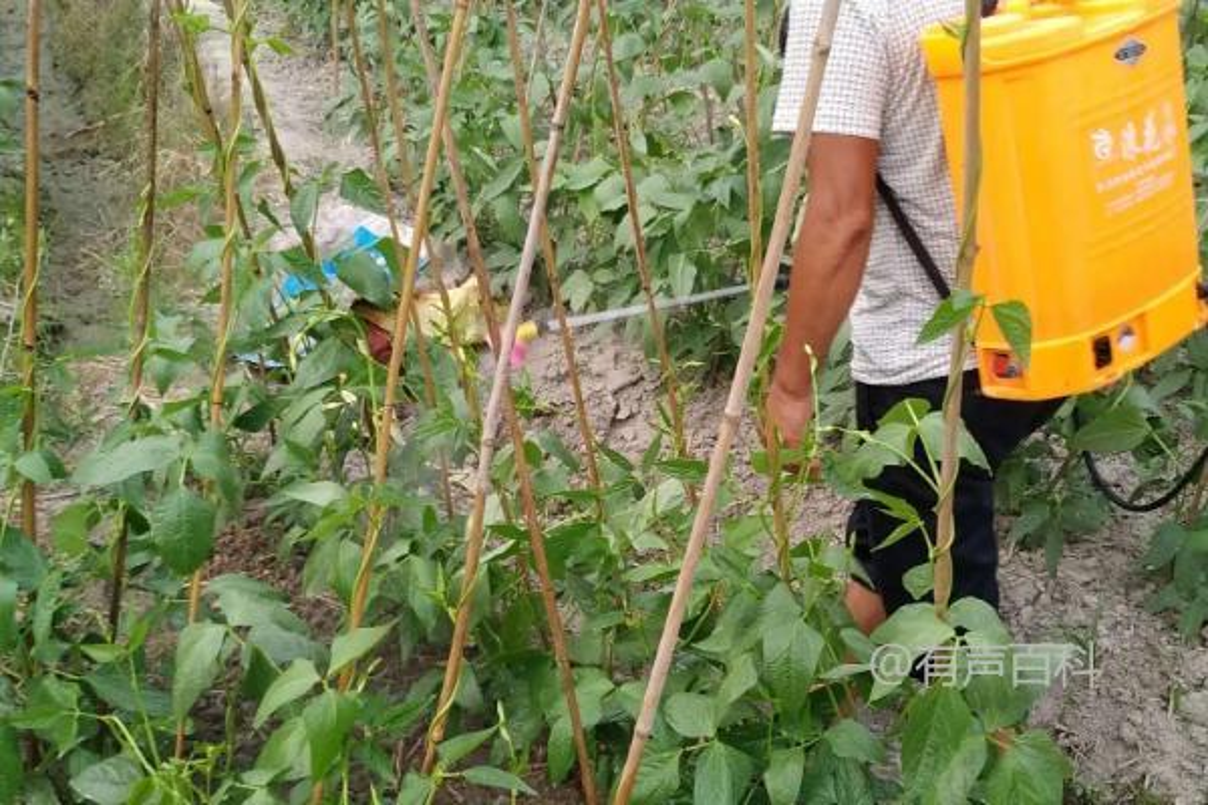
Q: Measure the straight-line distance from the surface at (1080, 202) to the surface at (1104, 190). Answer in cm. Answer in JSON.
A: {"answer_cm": 4}
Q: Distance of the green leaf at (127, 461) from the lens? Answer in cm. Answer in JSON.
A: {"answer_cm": 235}
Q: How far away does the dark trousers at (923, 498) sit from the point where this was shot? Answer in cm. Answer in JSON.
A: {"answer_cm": 272}
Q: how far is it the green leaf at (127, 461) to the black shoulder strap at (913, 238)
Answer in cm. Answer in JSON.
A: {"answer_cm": 102}
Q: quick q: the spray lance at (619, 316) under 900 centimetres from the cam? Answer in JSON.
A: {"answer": true}
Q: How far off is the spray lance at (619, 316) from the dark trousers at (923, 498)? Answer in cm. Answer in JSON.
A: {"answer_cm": 140}
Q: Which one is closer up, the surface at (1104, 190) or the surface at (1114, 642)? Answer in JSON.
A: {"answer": "surface at (1104, 190)"}
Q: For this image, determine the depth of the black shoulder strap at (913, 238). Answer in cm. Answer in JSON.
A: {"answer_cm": 259}
